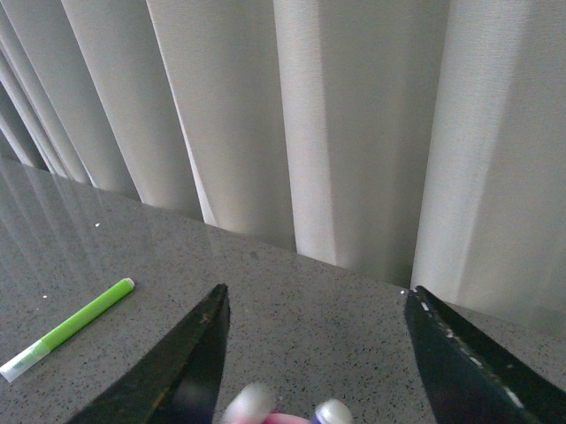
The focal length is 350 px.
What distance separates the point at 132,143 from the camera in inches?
19.85

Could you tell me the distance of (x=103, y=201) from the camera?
607mm

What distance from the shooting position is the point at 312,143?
1.033ft

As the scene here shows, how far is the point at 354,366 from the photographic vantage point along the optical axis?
0.283m

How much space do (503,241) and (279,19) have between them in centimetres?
24.9

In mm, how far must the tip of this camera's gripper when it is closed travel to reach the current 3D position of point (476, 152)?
198

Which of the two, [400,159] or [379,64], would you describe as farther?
[400,159]

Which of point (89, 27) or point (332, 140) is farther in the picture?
point (89, 27)

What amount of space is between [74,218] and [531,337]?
2.027 feet

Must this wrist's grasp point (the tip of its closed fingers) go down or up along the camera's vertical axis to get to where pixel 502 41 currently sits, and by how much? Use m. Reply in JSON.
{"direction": "up", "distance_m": 0.122}

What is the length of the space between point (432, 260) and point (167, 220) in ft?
1.230

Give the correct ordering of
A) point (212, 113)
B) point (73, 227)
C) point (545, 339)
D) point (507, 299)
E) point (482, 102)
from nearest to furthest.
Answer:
point (482, 102) → point (545, 339) → point (507, 299) → point (212, 113) → point (73, 227)

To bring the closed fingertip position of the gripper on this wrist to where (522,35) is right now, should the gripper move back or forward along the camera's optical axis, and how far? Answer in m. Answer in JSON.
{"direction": "forward", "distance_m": 0.092}

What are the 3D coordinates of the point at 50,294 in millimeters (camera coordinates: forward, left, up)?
(412, 274, -92)

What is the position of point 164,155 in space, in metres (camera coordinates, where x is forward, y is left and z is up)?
(0.516, 0.175, 0.089)

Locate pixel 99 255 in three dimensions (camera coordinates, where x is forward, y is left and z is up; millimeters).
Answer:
(469, 246, -53)

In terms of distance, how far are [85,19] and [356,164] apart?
356 mm

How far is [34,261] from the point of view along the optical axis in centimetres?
47.7

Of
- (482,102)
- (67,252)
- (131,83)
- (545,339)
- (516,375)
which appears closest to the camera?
(516,375)

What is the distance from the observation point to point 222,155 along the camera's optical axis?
434 millimetres

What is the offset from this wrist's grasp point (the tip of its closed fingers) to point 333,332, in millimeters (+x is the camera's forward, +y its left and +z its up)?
(214, -37, -82)

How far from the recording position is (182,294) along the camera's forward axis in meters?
0.385

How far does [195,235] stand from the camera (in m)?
0.485

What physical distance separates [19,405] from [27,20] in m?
0.469

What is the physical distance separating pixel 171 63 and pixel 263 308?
10.78 inches

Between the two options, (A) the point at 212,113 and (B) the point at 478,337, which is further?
(A) the point at 212,113

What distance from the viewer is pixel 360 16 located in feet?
0.880
